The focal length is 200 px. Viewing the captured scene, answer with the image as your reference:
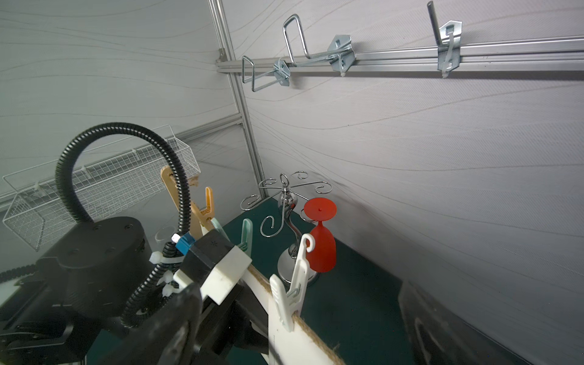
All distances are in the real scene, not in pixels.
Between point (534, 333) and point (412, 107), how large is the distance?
1.635ft

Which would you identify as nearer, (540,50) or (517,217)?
(540,50)

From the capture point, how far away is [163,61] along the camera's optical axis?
61.9 cm

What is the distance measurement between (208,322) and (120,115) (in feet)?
2.133

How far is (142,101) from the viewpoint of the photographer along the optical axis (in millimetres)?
610

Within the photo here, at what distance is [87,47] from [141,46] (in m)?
0.114

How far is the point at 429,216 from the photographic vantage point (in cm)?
48.1

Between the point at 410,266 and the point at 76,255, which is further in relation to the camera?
the point at 410,266

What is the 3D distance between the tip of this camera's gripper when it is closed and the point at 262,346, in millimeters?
142

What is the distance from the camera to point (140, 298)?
203 millimetres

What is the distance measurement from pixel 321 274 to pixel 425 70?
0.596 m

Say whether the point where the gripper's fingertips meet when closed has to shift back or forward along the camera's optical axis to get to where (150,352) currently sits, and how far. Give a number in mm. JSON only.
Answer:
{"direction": "back", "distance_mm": 24}

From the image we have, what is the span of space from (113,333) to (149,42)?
673mm

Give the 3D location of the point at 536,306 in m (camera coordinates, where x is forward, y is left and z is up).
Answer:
(0.397, -0.460, -0.233)

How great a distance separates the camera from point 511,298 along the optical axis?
0.425 metres

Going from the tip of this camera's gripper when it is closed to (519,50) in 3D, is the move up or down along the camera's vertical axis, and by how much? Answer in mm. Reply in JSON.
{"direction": "up", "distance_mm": 200}

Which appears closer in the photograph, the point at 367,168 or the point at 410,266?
the point at 367,168

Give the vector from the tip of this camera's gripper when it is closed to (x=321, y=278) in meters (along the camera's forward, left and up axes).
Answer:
(0.576, -0.074, -0.256)

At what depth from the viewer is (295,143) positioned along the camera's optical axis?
0.710 metres

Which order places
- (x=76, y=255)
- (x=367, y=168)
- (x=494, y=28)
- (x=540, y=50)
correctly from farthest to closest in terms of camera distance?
(x=367, y=168), (x=494, y=28), (x=540, y=50), (x=76, y=255)

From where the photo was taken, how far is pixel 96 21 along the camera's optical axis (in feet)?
1.654

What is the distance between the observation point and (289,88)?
0.607 m

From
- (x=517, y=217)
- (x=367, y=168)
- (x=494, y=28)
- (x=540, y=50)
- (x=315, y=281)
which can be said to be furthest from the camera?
(x=315, y=281)

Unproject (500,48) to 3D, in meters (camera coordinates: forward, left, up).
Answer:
(0.266, -0.263, 0.157)

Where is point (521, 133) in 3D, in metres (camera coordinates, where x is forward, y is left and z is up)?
(0.310, -0.339, 0.062)

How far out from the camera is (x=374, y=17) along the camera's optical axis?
37.6 cm

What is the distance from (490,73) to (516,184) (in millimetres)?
179
